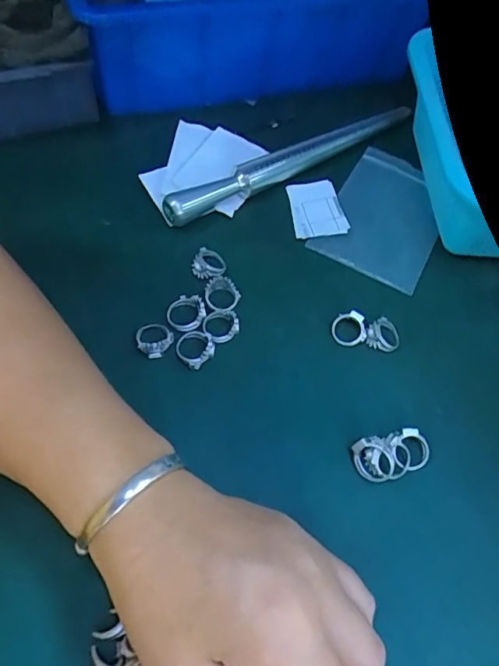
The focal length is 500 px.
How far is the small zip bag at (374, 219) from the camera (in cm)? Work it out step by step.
Endpoints: (408, 163), (357, 272)
Real size ≈ 8.8 cm
Apparent size = √((408 − 357)² + (272 − 163)²) = 120 px
Depth = focal length × real size ÷ apparent size = 500 × 8.8 ÷ 120 = 36.7 cm
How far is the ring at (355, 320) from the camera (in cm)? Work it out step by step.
Endpoints: (352, 310), (351, 347)
Real size ≈ 2.3 cm
Apparent size = √((352 − 351)² + (347 − 310)²) = 37 px
Depth = focal length × real size ÷ apparent size = 500 × 2.3 ÷ 37 = 31.1 cm
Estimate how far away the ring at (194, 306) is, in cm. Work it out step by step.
Endpoints: (166, 313), (206, 313)
Real size ≈ 2.5 cm
Apparent size = 206 − 166 = 40 px
Depth = focal length × real size ÷ apparent size = 500 × 2.5 ÷ 40 = 31.2 cm
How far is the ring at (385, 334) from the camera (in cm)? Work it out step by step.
Endpoints: (382, 316), (382, 352)
Real size ≈ 2.3 cm
Apparent size = 352 − 316 = 36 px
Depth = focal length × real size ÷ apparent size = 500 × 2.3 ÷ 36 = 31.9 cm
